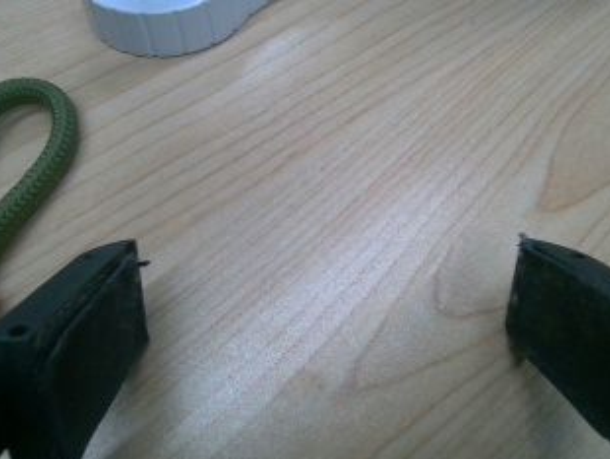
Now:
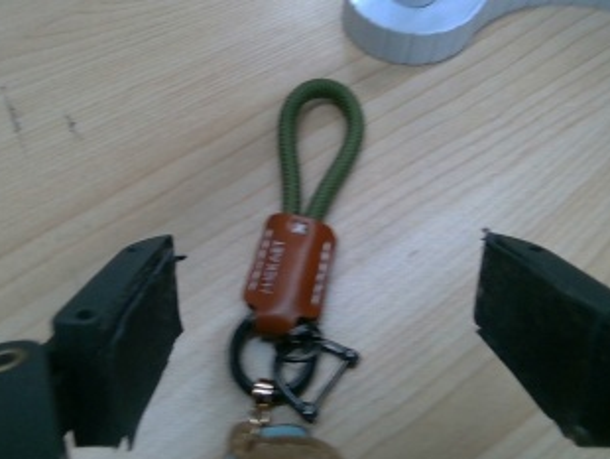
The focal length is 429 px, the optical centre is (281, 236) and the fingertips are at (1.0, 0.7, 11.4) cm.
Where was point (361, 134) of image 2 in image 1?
[72, 149]
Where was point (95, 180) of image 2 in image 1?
out of view
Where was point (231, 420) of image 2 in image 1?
out of view
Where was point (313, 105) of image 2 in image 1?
[24, 114]
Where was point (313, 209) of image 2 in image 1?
out of view
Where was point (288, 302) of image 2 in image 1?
out of view
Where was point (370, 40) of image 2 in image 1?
[105, 27]
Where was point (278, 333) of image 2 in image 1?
out of view
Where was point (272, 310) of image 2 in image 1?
out of view
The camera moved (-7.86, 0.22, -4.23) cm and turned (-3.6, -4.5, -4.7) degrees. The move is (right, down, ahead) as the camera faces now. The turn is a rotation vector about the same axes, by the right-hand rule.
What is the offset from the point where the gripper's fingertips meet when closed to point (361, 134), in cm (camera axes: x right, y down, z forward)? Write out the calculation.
Match in image 1: (72, 149)
Lens distortion: small
Without the rotation = (72, 149) rotated by (3.6, 4.5, 4.7) degrees = (118, 109)
Parallax in x = 118 − 361 = -243 px
Pixels from centre = 118 − 281 = -163 px
Depth = (focal length × move right − pixels from centre × move ahead) / parallax = (429 × (-7.86) − (-163) × (-4.23)) / (-243) = (-3371.94 − 689.49) / (-243) = -4061.43 / (-243) = 16.7 cm
Right of the camera = (x − centre x) × depth / focal length = (361 − 281) × 16.7 / 429 = 3.1 cm
Down from the camera = (y − centre y) × depth / focal length = (134 − 236) × 16.7 / 429 = -4.0 cm
Offset = (right, down, depth) − fingertips = (3.1, -4.0, 16.7) − (1.0, 0.7, 11.4) = (2.1, -4.7, 5.3) cm
Would the fingertips close on that exact spot? no
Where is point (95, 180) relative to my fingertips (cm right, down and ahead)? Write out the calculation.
Match in image 1: out of view, so can't triangulate
Depth by eye ≈ 16.6 cm
Right of the camera = (x − centre x) × depth / focal length = (95 − 281) × 16.6 / 429 = -7.2 cm
Down from the camera = (y − centre y) × depth / focal length = (180 − 236) × 16.6 / 429 = -2.2 cm
Offset = (right, down, depth) − fingertips = (-7.2, -2.2, 16.6) − (1.0, 0.7, 11.4) = (-8.2, -2.9, 5.2) cm
Would the fingertips close on that exact spot? no
